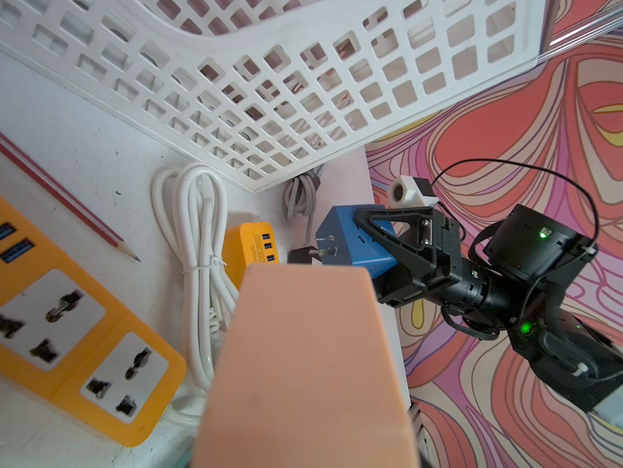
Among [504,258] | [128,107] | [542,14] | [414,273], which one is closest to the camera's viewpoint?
[542,14]

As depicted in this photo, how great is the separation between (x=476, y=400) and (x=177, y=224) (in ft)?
2.325

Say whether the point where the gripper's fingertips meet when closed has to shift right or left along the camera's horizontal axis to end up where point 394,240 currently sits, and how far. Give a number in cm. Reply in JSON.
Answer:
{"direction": "right", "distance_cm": 8.2}

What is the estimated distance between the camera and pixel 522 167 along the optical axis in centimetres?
62.0

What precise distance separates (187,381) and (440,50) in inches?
10.73

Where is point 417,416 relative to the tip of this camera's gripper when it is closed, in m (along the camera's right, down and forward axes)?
(0.255, 0.360, 0.541)

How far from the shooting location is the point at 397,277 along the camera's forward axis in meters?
0.275

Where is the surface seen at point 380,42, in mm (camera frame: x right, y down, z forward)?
(44, -115, 167)

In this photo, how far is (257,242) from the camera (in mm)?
265

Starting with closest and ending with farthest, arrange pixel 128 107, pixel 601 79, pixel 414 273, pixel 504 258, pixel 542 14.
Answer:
pixel 542 14, pixel 128 107, pixel 414 273, pixel 504 258, pixel 601 79

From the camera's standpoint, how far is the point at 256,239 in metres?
0.265

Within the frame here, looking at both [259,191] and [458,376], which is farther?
[458,376]

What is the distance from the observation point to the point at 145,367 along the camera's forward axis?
0.155m

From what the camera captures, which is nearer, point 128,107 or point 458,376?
point 128,107

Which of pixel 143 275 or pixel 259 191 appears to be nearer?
pixel 143 275

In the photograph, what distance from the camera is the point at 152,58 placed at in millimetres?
165

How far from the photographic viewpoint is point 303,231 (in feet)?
1.279

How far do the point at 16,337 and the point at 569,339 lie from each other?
407 mm

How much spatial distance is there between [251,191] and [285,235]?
7.6cm

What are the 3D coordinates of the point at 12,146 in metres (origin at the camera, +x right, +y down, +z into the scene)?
(-0.172, -0.047, 0.144)

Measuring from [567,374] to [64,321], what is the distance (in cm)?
38.8

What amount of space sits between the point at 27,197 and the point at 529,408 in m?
0.810

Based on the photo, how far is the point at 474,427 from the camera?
590 mm

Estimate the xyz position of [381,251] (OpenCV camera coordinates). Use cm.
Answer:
(6.7, 1.6, 25.1)

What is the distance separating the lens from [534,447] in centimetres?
53.5

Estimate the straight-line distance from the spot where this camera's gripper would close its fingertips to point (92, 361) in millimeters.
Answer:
121

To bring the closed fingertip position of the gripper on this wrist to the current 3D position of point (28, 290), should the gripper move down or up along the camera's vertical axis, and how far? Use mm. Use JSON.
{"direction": "up", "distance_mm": 24}
